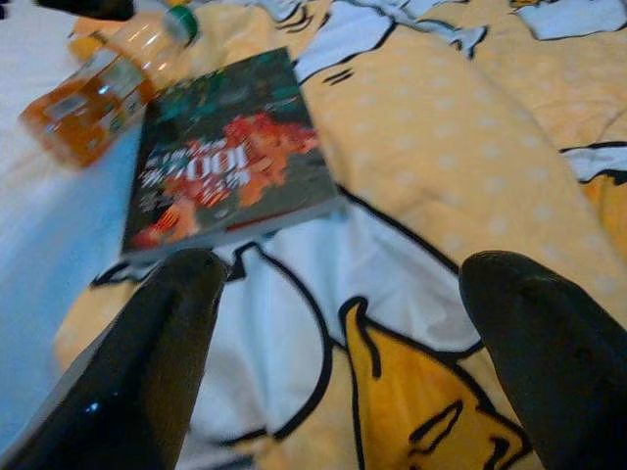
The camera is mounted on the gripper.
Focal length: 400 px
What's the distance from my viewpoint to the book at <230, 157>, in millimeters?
Its depth is about 280 mm.
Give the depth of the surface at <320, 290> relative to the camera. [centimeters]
22.7 cm.
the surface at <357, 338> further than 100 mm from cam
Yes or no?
yes
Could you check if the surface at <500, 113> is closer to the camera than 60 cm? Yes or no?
yes
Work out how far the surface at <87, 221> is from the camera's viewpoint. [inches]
Around 10.9 in.
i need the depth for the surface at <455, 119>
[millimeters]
Looks like 261 mm.
